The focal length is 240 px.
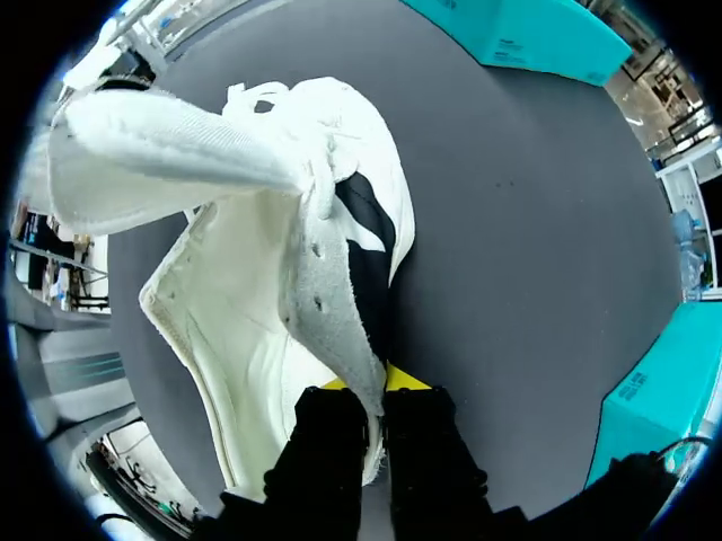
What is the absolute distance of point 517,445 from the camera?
157mm

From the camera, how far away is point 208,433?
181mm

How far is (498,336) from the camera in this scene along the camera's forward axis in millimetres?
166

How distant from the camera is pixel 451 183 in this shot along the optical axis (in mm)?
174

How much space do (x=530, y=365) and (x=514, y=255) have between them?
9.6cm

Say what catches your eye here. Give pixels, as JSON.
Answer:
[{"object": "shoe", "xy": [261, 283]}]

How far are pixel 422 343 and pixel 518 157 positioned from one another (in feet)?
0.617

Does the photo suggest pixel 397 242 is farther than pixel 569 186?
No

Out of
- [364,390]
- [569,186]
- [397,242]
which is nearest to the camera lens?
[364,390]

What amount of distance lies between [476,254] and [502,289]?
0.115ft

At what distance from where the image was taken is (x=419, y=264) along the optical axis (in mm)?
173

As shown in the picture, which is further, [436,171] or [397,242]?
[436,171]

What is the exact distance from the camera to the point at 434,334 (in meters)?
0.170

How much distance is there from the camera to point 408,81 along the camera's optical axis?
0.598ft

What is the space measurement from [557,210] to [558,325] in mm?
105

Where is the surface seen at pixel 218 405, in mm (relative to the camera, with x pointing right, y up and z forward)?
(-112, -90, 122)

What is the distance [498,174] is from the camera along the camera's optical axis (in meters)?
0.171

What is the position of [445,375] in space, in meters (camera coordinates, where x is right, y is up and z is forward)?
(0.053, -0.076, 0.168)
